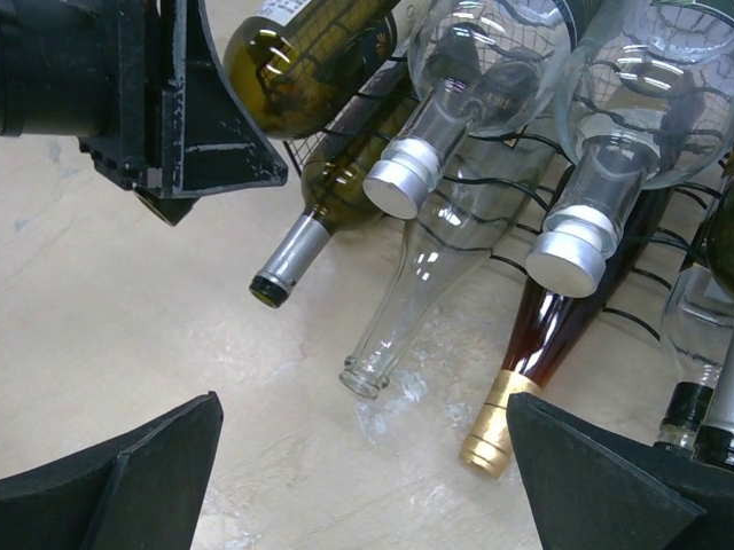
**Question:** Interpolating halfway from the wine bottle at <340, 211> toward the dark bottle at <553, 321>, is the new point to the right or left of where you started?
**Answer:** Right

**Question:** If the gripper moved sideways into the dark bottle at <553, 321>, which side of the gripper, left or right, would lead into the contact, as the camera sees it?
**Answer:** Right

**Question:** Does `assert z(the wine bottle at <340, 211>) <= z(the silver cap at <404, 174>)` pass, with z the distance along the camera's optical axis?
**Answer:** No

